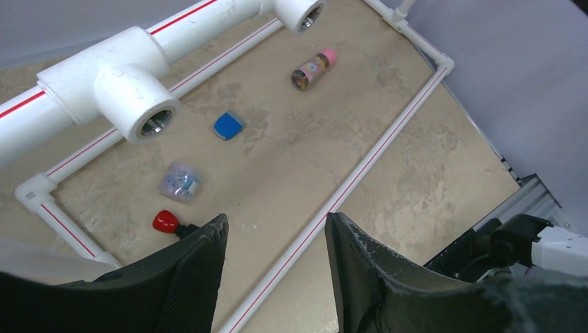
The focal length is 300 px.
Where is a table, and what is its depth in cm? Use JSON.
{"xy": [276, 232], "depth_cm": 55.0}
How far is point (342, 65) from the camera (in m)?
0.733
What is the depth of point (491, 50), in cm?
71.0
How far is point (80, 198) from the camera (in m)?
0.491
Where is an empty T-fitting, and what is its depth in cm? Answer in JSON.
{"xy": [135, 104], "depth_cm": 16.2}
